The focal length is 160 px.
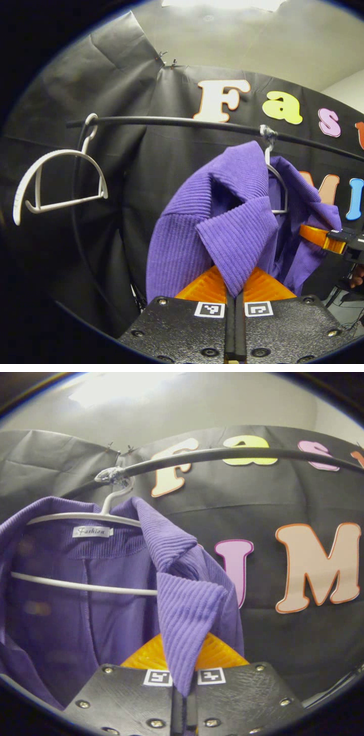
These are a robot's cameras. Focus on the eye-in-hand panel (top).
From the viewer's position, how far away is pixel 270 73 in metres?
1.209

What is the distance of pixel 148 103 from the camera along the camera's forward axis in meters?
0.678

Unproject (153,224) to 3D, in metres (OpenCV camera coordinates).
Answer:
(-0.129, 0.199, 0.661)

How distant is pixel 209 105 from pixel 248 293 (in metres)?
0.761

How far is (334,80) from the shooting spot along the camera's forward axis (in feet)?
2.611

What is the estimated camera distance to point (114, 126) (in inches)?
20.37

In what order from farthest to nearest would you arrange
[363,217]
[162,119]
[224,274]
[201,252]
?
[363,217]
[162,119]
[201,252]
[224,274]

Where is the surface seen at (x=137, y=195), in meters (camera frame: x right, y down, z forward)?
(-0.191, 0.062, 0.670)

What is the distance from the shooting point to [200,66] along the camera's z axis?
28.79 inches

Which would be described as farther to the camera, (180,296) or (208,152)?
(208,152)

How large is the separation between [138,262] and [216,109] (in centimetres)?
86.4

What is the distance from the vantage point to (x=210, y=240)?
9.9 cm

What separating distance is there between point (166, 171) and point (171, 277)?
576 mm

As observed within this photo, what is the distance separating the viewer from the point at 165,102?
2.312ft

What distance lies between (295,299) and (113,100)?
2.180 ft

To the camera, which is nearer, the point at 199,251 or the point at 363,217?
the point at 199,251

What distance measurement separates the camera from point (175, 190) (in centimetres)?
66.0

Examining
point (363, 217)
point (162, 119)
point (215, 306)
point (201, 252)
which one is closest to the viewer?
point (215, 306)

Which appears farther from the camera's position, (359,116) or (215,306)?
(359,116)

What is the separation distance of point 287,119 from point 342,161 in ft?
1.304

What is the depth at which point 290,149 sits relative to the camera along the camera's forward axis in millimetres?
565

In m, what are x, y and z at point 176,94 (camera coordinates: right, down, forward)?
(-0.065, -0.490, 0.706)

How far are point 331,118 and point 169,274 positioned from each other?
3.480ft
